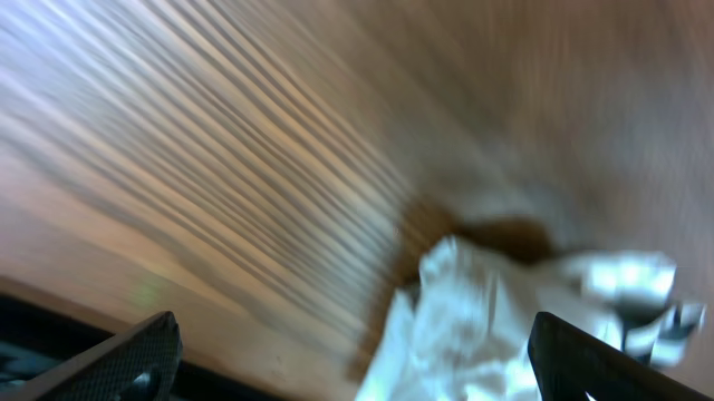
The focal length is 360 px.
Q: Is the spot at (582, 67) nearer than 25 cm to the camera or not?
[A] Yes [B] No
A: A
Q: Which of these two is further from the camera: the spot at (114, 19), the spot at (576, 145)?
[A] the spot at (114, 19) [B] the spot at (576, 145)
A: B
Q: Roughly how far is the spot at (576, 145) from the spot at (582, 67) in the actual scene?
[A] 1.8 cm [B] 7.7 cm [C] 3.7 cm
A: C
